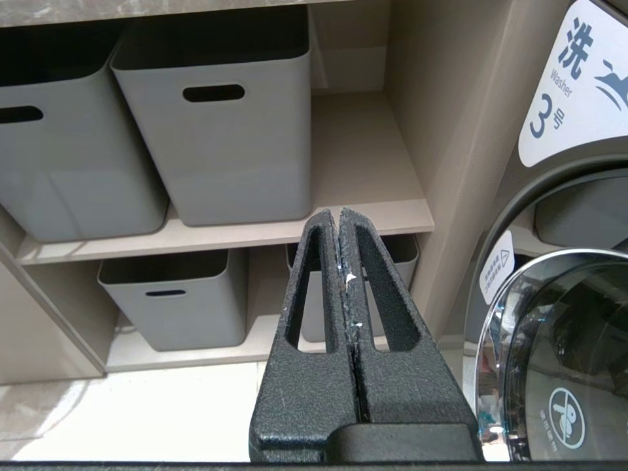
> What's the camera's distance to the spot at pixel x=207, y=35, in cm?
74.8 cm
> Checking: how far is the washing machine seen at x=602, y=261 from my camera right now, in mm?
350 mm
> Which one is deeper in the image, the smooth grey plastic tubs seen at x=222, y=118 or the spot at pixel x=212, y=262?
the spot at pixel x=212, y=262
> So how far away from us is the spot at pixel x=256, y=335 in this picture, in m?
1.046 m
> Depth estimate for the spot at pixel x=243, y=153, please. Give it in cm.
60.9 cm
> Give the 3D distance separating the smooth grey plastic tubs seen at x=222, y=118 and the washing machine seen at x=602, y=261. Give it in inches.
17.7 in
